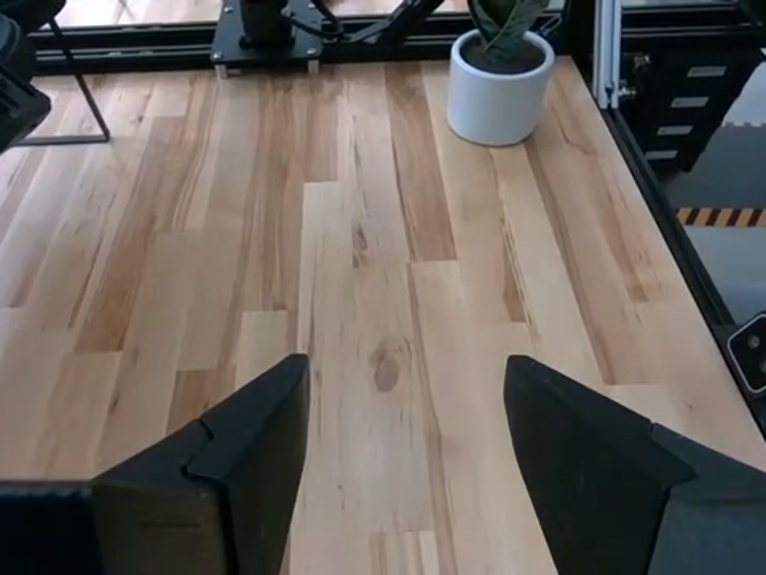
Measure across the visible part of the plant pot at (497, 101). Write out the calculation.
Physical span ≈ 9.2 cm
Opposite edges: (448, 84), (545, 91)
Span in pixels = √((545 − 448)² + (91 − 84)²) = 97 px
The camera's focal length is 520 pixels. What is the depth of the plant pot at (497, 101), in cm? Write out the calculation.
Depth = focal length × physical span ÷ span in pixels = 520 × 9.2 ÷ 97 = 49.3 cm
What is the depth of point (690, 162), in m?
0.747
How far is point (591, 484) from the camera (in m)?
0.074
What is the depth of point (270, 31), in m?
0.585
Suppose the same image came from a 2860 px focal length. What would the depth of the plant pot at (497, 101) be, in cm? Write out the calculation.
Depth = focal length × physical span ÷ span in pixels = 2860 × 9.2 ÷ 97 = 271.3 cm
